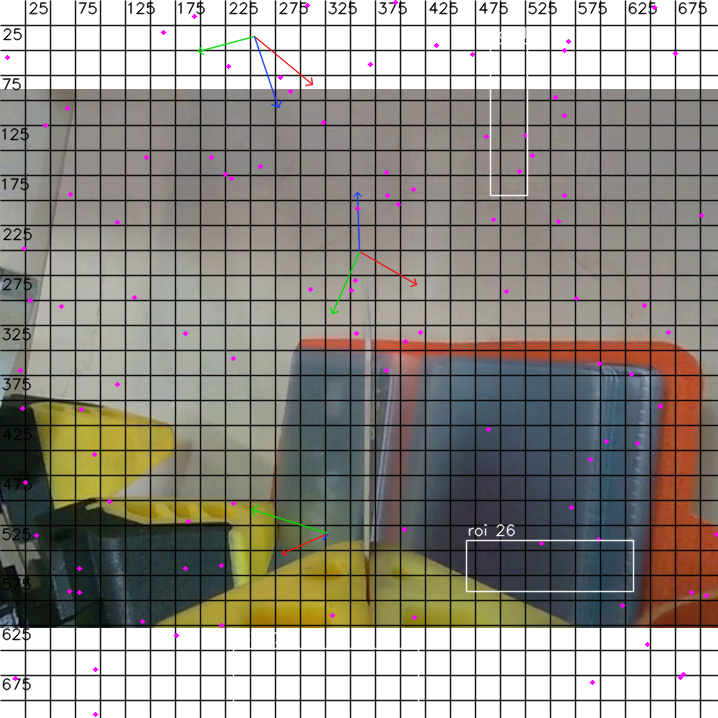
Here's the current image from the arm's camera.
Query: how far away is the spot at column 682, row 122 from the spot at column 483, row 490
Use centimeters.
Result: approx. 9.3 centimetres
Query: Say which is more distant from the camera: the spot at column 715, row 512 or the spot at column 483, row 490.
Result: the spot at column 483, row 490
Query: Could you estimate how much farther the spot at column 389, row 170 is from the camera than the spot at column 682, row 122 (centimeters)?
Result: approx. 7.0 centimetres
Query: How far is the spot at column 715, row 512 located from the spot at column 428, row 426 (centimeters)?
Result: approx. 6.7 centimetres
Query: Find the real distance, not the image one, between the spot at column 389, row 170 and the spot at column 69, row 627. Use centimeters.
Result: approx. 16.3 centimetres
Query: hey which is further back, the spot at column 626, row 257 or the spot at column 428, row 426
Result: the spot at column 428, row 426
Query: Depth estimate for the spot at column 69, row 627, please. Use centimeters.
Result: approx. 13.7 centimetres
